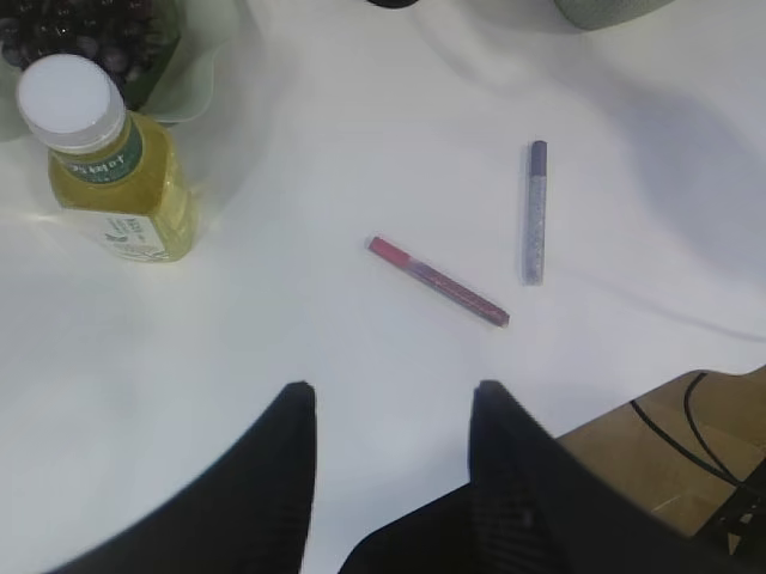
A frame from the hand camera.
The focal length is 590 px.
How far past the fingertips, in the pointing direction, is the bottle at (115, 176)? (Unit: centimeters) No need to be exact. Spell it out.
Twenty centimetres
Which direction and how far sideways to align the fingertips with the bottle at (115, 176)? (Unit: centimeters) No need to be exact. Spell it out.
Fourteen centimetres to the left
